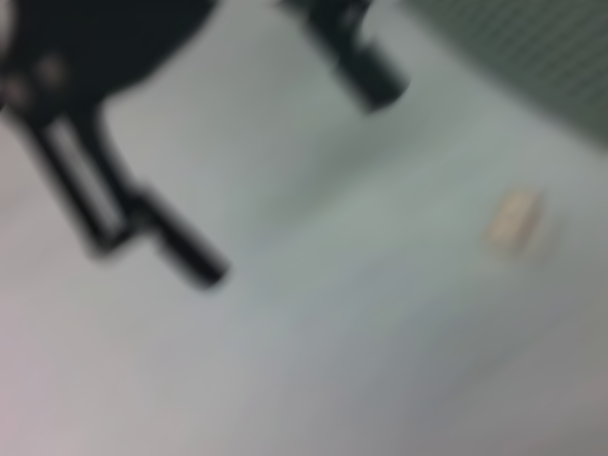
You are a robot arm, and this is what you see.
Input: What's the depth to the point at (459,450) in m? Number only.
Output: 0.296
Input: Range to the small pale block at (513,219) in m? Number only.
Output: 0.344
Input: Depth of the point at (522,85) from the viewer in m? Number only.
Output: 0.385
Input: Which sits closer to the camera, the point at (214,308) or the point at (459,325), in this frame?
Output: point at (459,325)
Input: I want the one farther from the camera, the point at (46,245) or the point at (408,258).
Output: point at (46,245)
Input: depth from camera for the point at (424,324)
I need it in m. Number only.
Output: 0.337
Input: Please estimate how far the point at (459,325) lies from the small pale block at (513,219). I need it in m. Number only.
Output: 0.056
